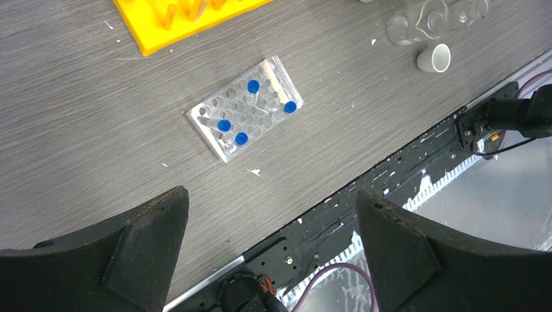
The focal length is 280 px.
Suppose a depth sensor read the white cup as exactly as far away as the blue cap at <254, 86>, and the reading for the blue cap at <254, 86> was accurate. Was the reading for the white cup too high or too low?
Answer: Too low
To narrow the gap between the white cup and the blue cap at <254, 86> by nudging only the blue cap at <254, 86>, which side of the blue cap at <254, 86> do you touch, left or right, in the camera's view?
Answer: Left
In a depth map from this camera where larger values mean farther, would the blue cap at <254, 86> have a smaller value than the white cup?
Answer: Yes
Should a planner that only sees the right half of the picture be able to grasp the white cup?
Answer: Yes
